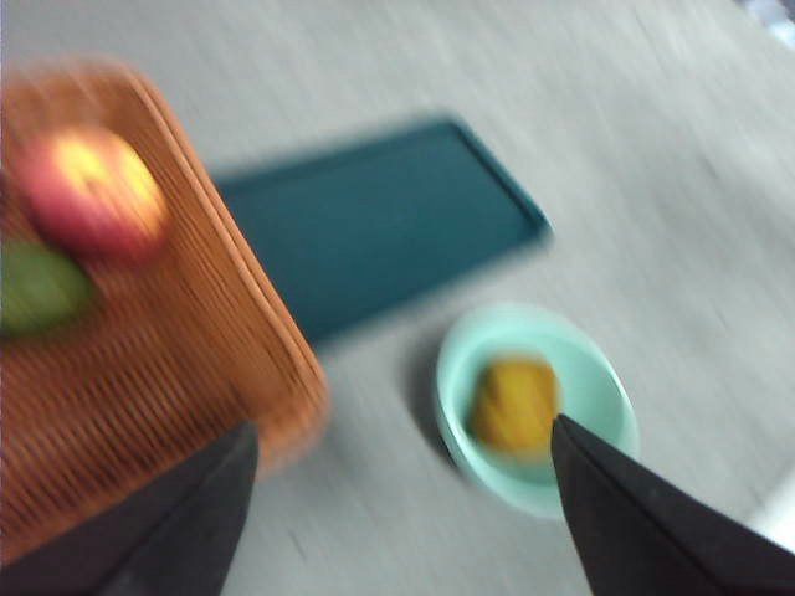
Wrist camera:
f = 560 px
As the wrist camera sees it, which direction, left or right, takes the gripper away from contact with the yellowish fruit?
left
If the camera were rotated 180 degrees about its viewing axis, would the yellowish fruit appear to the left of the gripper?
yes
